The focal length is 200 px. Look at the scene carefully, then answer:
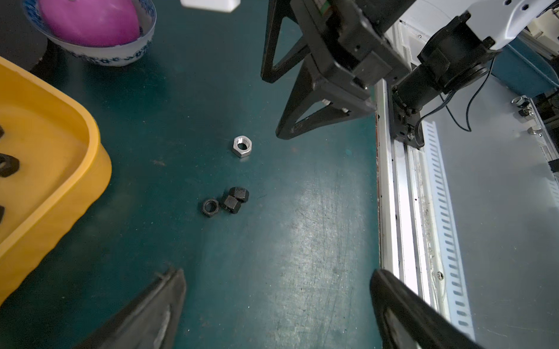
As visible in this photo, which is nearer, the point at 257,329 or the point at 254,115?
the point at 257,329

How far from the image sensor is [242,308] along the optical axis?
0.673ft

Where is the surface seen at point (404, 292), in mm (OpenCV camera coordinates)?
(48, 42, 78)

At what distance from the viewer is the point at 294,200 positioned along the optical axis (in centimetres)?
26.4

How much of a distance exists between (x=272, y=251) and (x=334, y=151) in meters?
0.170

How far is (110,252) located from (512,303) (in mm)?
546

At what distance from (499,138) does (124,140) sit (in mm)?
757

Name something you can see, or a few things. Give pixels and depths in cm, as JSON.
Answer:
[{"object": "storage box", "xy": [89, 128], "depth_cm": 15.7}, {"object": "bowl", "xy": [143, 42], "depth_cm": 22.1}, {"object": "pink ball", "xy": [89, 20], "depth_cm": 18.1}]

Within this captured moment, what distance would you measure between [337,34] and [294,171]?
0.173 metres

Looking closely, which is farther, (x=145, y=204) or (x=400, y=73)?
(x=145, y=204)

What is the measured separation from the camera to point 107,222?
194 millimetres

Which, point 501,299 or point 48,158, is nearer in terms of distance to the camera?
point 48,158

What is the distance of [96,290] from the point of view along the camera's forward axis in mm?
176

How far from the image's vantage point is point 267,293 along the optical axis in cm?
21.7

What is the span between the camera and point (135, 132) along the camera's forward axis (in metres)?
0.230

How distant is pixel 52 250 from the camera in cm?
17.6

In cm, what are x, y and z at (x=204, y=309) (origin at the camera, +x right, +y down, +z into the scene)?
(-7.2, 12.2, 19.5)

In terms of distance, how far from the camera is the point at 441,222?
0.329m
